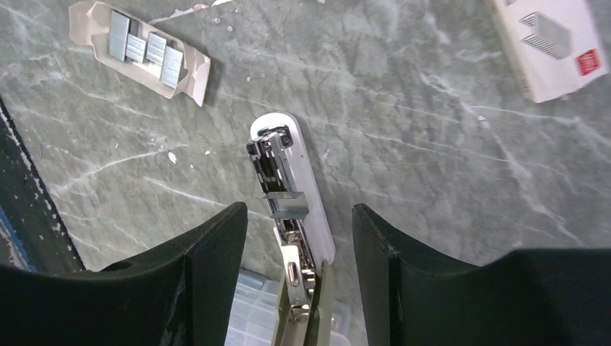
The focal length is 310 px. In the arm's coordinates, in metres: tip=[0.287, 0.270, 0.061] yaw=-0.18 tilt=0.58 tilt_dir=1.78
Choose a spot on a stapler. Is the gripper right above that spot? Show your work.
Stapler: at (299, 180)
Where the gripper would land: (322, 175)
Offset right in the image ≈ -0.010 m
Offset up in the image ≈ 0.001 m
Image right, in the arm's axes = (cos(yaw), sin(yaw)) = (cos(-0.18), sin(-0.18)) = (0.984, -0.179)
Image up, in the arm's axes = (-sin(yaw), cos(yaw)) = (0.179, 0.984)
Move = offset right · image right + offset up · image up = -0.010 · (0.984, -0.179) + 0.001 · (0.179, 0.984) = (-0.010, 0.003) m
New position = tip + move = (0.287, 0.270) + (-0.010, 0.003) = (0.277, 0.273) m
Length of the move = √((-0.010)² + 0.003²) = 0.010 m
Lined up (within 0.02 m)? 0.010 < 0.02, so yes
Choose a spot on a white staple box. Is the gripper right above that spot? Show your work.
White staple box: at (555, 40)
Where the gripper would land: (322, 175)
Offset right in the image ≈ 0.101 m
Offset up in the image ≈ 0.074 m
Image right, in the arm's axes = (cos(yaw), sin(yaw)) = (cos(-0.18), sin(-0.18)) = (0.984, -0.179)
Image up, in the arm's axes = (-sin(yaw), cos(yaw)) = (0.179, 0.984)
Move = offset right · image right + offset up · image up = 0.101 · (0.984, -0.179) + 0.074 · (0.179, 0.984) = (0.113, 0.055) m
New position = tip + move = (0.287, 0.270) + (0.113, 0.055) = (0.400, 0.325) m
Length of the move = √(0.113² + 0.055²) = 0.126 m
Lined up (within 0.02 m)? 0.126 ≥ 0.02, so no
